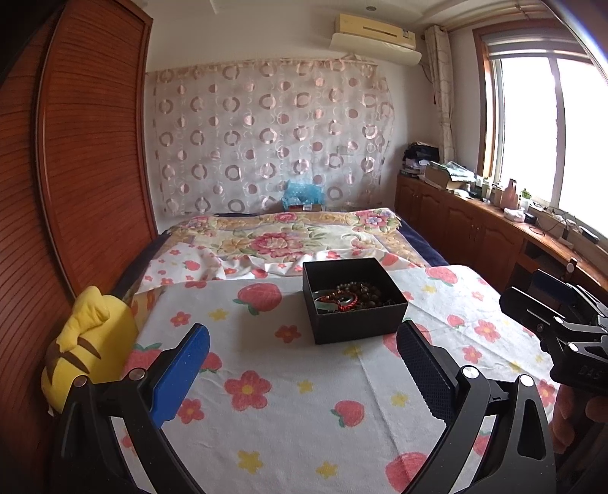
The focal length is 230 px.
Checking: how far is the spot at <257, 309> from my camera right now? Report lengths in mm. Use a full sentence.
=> The spot at <257, 309> is at a depth of 362 millimeters.
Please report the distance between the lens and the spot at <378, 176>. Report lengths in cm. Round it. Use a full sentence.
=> From the lens, the spot at <378, 176> is about 213 centimeters away.
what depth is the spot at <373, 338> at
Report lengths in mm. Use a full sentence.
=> In camera coordinates, the spot at <373, 338> has a depth of 309 millimeters.
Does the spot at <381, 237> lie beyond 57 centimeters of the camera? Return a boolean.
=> True
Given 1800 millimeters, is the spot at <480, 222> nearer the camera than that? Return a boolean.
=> True
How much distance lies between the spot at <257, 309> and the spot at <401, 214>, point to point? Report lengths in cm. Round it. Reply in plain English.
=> Straight-line distance, the spot at <257, 309> to the spot at <401, 214>: 220 centimeters.
